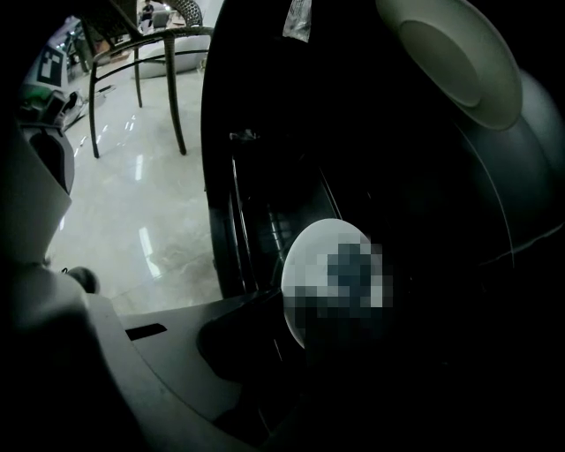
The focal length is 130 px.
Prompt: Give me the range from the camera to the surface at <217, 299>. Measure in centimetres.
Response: approximately 28.8 cm

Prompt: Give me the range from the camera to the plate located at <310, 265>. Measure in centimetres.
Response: approximately 12.4 cm

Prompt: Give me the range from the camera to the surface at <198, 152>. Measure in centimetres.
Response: approximately 40.1 cm

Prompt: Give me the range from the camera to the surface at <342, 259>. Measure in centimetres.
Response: approximately 13.3 cm

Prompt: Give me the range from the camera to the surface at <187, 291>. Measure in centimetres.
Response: approximately 26.5 cm

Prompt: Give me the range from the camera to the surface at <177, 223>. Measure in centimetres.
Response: approximately 30.8 cm

